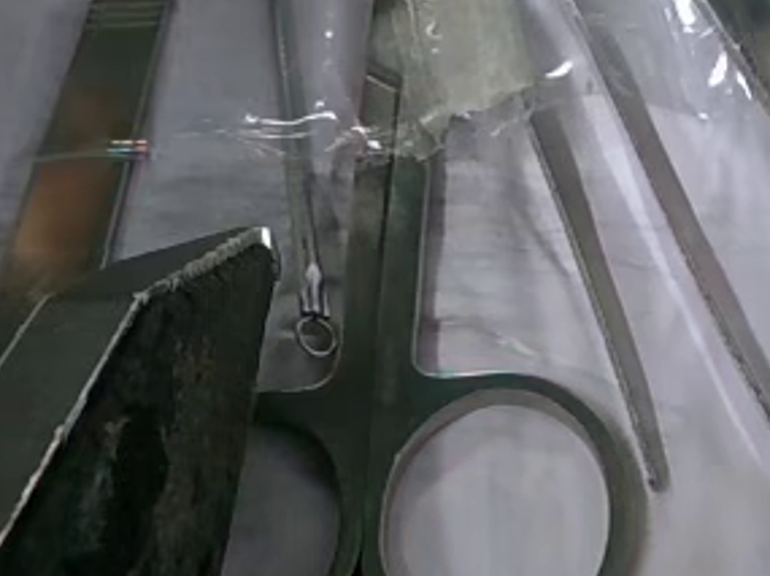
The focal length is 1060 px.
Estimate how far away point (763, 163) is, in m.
0.113
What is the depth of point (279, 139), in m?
0.117
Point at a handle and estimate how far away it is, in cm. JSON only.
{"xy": [441, 401], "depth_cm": 9.5}
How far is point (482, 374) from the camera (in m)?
0.098
